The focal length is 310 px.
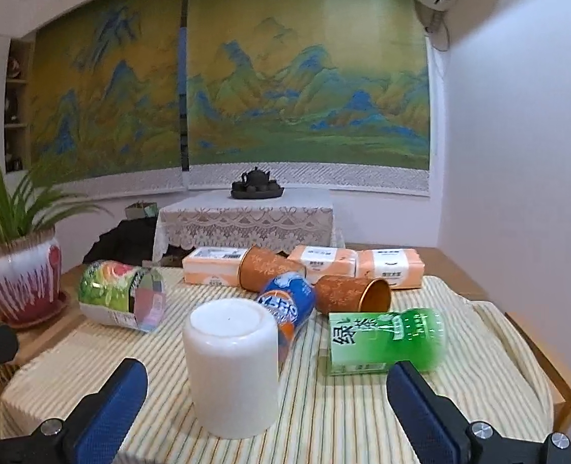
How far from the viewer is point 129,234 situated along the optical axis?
1.487m

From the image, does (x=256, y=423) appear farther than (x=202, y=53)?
No

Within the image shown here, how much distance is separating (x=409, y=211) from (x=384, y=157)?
0.358 metres

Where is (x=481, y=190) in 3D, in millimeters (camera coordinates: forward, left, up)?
(1263, -918, 224)

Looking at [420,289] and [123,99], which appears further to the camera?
[123,99]

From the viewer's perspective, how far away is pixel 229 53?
1685 mm

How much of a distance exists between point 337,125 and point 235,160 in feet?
2.099

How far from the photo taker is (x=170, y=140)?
72.39 inches

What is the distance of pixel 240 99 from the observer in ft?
5.770

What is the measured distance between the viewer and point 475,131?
1.278 m

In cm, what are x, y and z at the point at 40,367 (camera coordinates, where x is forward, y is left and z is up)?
(26.0, 28.8, -15.0)

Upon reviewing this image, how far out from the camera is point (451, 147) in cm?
160.3

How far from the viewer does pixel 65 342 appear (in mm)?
319

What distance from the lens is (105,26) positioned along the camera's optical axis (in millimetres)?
1655

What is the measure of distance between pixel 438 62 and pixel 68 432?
2128 millimetres

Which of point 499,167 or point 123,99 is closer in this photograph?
point 499,167

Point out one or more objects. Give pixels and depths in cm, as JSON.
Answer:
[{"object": "striped tablecloth", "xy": [341, 436], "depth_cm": 21.4}]

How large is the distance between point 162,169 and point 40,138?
4.072 feet
